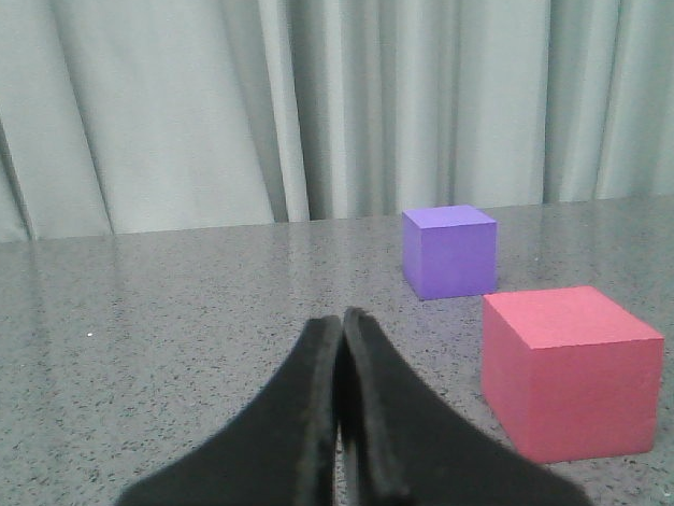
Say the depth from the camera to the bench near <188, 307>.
43.3 cm

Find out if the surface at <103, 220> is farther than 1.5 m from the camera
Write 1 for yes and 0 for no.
0

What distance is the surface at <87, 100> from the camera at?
60.8 cm

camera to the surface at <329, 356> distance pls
9.8 cm

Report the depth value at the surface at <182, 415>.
29.4 cm

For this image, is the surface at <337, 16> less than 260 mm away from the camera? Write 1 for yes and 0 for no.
0

